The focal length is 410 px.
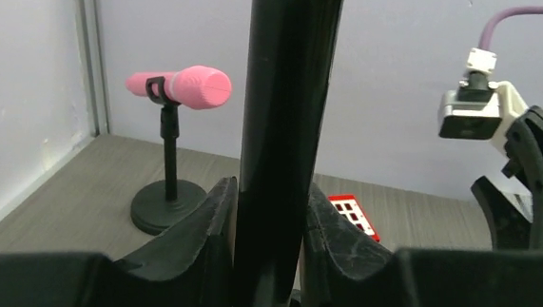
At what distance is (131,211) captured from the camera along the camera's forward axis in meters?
0.570

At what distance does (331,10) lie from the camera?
0.261ft

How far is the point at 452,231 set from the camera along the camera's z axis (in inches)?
24.40

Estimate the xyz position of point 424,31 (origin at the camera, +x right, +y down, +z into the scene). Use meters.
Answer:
(0.225, -0.179, 0.596)

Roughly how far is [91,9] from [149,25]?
0.096 metres

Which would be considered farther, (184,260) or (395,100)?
(395,100)

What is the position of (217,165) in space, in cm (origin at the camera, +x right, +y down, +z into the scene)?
(-9.3, 2.1, 70.9)

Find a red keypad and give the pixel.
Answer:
[354, 214]

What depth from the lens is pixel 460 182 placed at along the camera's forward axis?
27.65 inches

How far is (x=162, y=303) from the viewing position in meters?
0.050

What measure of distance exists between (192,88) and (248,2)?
28.2 centimetres

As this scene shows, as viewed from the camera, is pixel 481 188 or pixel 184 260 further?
pixel 481 188

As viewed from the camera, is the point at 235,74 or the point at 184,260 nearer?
the point at 184,260

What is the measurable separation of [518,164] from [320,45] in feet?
0.850

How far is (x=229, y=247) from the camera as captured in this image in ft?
0.390

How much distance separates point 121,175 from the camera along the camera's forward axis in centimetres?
65.5

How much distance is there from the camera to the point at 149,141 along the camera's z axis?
0.779 m

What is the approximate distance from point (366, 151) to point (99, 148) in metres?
0.462
